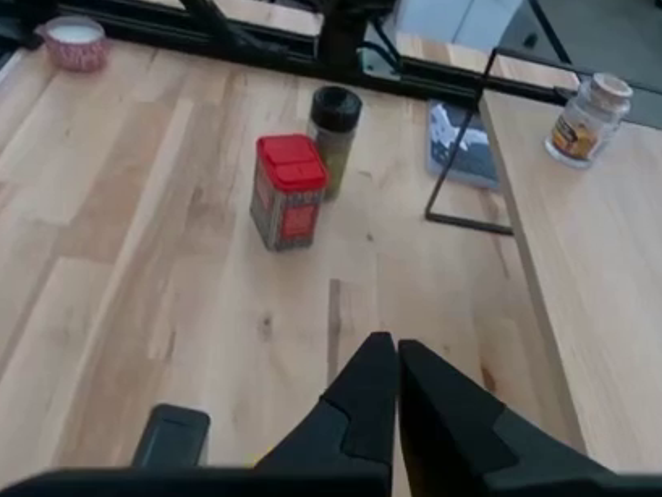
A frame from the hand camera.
**Question:** Estimate depth: the surface at x=140, y=254.
**Answer:** The surface at x=140, y=254 lies at roughly 0.444 metres from the camera.

**Question:** Find the distance between the surface at x=586, y=136 and the camera.
**Answer:** The estimated depth of the surface at x=586, y=136 from the camera is 0.377 metres.

**Question:** Is distance camera to the surface at x=275, y=267 smaller than 0.9 metres?
**Answer:** yes

